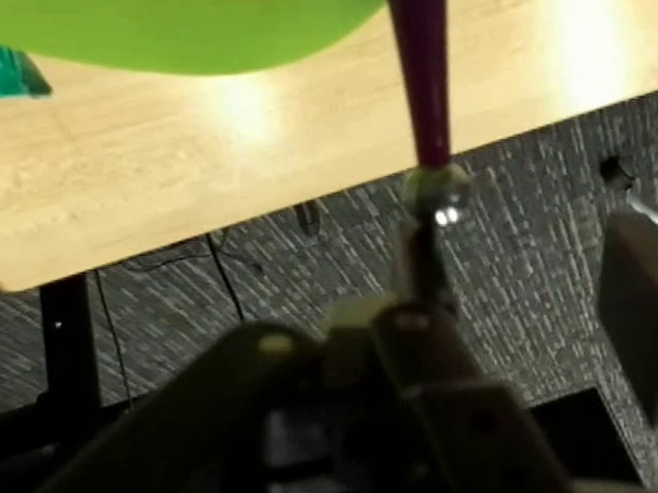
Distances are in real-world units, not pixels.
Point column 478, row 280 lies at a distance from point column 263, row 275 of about 68.4 cm.
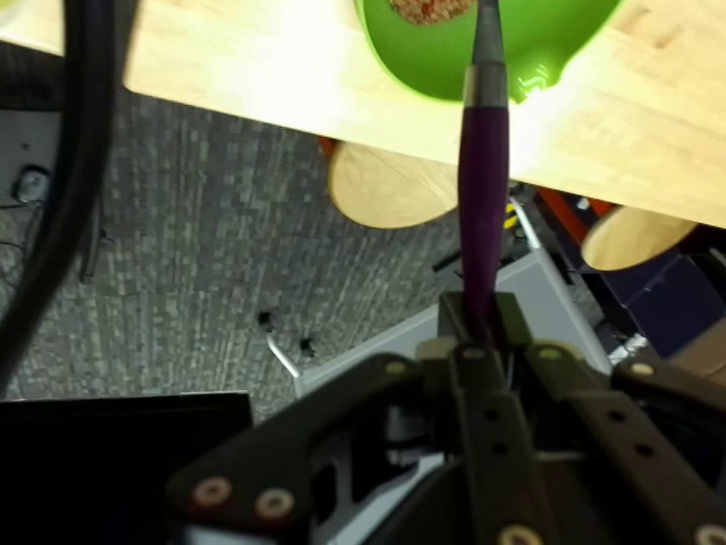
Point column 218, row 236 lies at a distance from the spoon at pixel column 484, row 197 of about 187.5 cm.
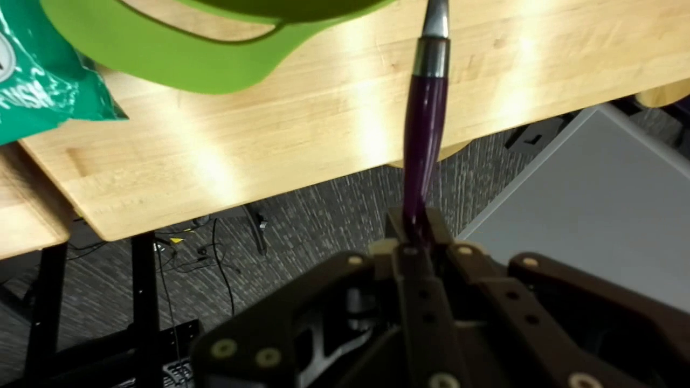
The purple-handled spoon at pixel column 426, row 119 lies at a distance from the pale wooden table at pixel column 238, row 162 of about 20.3 cm.
